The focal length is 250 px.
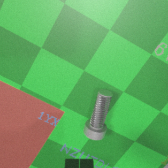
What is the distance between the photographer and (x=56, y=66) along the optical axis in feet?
0.421

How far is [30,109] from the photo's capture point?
0.461 ft

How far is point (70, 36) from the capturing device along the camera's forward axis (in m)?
0.121

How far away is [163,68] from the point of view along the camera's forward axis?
0.128 metres

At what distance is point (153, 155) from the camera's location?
15.4 centimetres

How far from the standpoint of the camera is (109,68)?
12.8cm

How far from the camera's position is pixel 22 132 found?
14.8 cm

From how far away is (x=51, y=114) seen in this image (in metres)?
0.142
